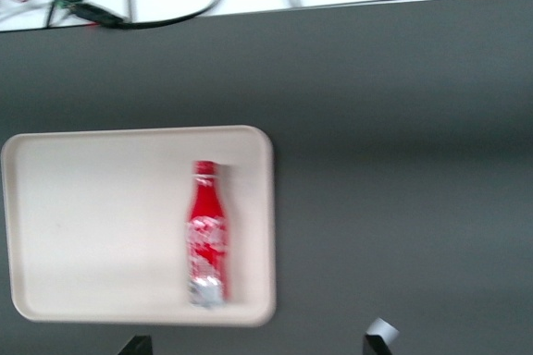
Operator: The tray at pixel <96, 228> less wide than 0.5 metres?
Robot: yes
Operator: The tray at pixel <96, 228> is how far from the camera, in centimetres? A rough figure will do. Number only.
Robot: 50
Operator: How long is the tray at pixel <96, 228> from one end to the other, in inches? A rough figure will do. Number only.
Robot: 15
